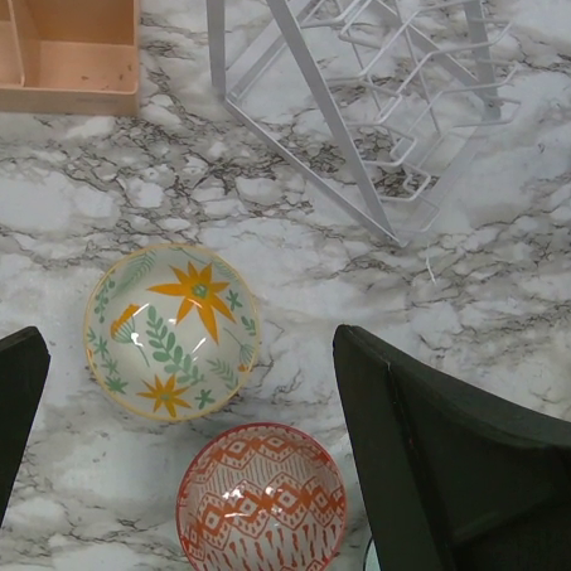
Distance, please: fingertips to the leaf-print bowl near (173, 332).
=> around 0.240 m
